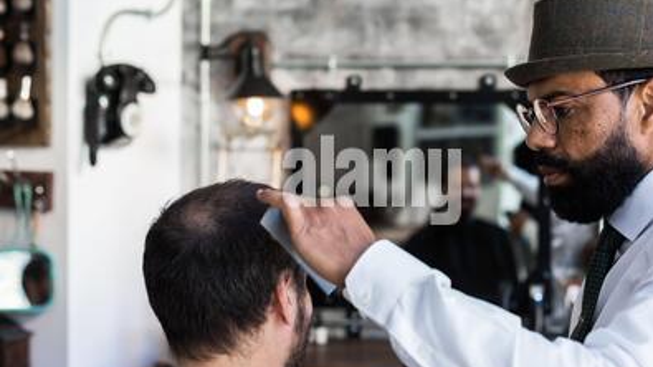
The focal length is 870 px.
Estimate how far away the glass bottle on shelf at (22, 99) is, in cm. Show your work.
Edge pixels: (23, 76), (27, 121)
True size ≈ 15.9 cm
Apparent size = sqrt((27 - 23)^2 + (121 - 76)^2) = 45 px
Distance from the camera = focal length * true size / apparent size = 870 * 15.9 / 45 = 307.4 cm
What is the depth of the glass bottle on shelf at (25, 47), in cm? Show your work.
Edge pixels: (22, 21), (25, 68)
True size ≈ 16.3 cm
Apparent size = sqrt((25 - 22)^2 + (68 - 21)^2) = 47 px
Distance from the camera = focal length * true size / apparent size = 870 * 16.3 / 47 = 301.7 cm
